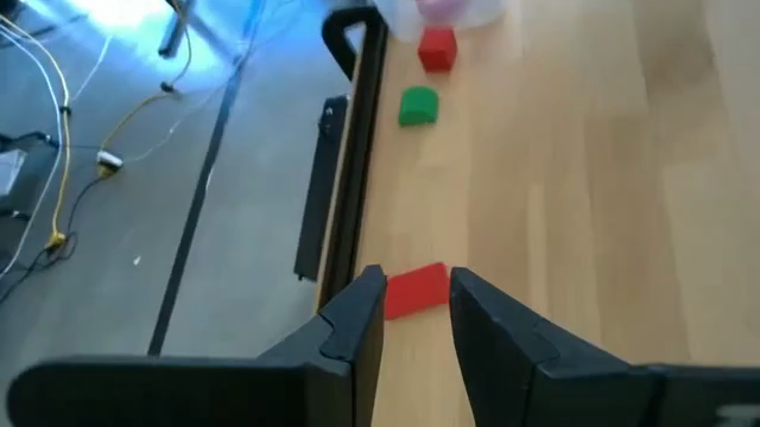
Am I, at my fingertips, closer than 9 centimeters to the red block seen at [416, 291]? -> No
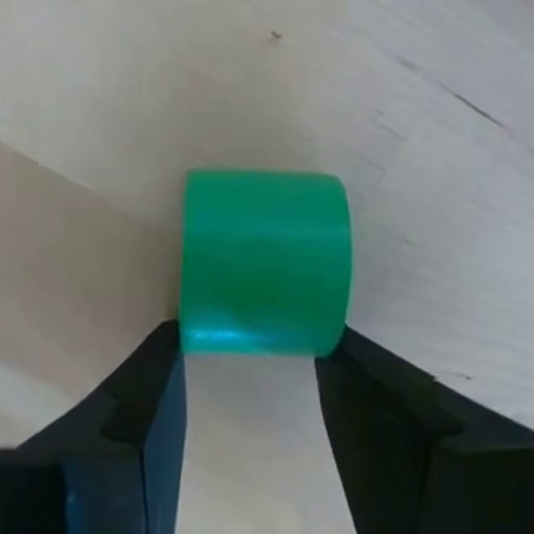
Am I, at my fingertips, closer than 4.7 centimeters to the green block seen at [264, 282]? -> Yes
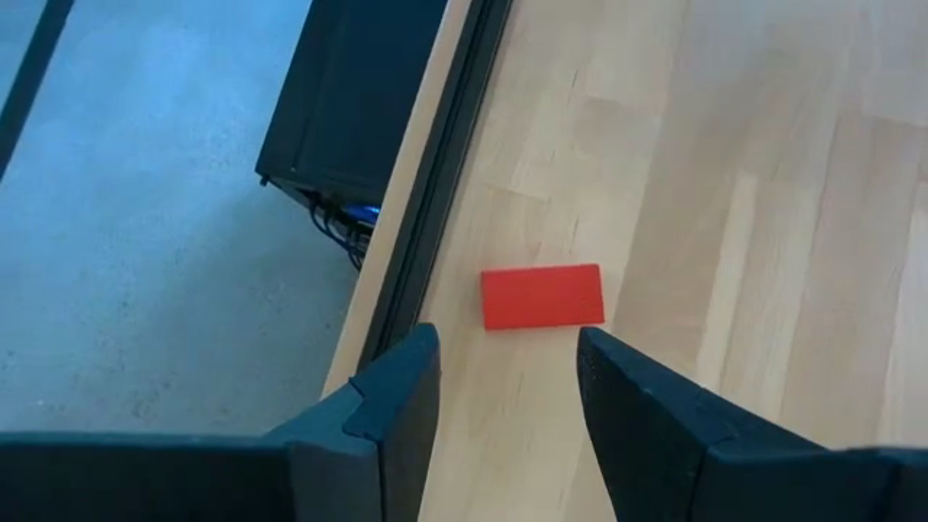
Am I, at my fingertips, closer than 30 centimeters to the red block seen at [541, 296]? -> Yes
